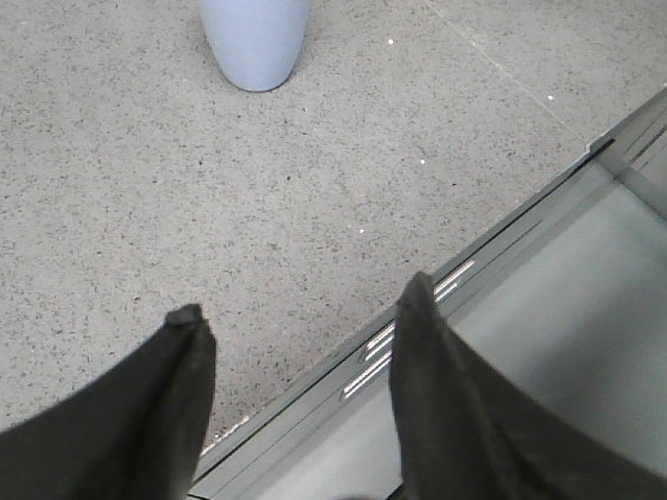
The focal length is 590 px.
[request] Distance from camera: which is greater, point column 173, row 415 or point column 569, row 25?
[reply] Comparing point column 569, row 25 and point column 173, row 415, the more distant object is point column 569, row 25.
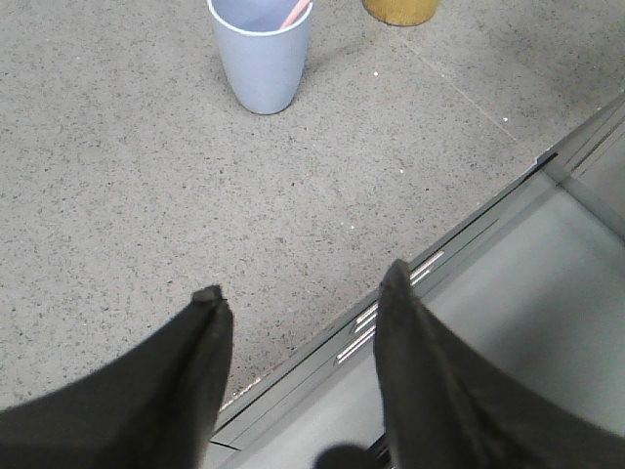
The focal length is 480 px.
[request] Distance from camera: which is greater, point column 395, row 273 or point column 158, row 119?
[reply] Comparing point column 158, row 119 and point column 395, row 273, the more distant object is point column 158, row 119.
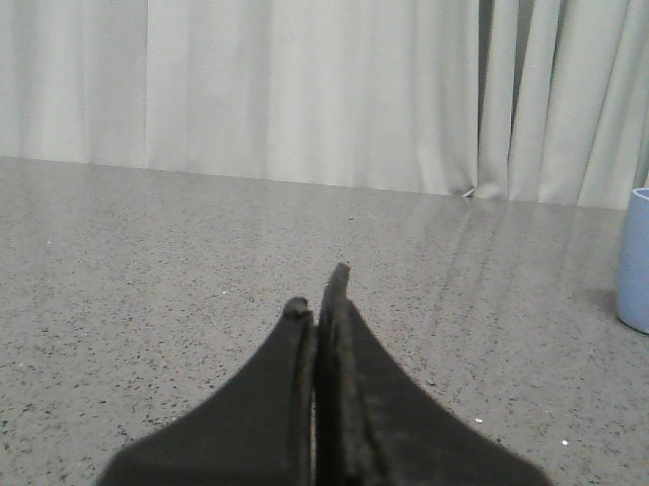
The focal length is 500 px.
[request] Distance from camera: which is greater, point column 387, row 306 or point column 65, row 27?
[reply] Comparing point column 65, row 27 and point column 387, row 306, the more distant object is point column 65, row 27.
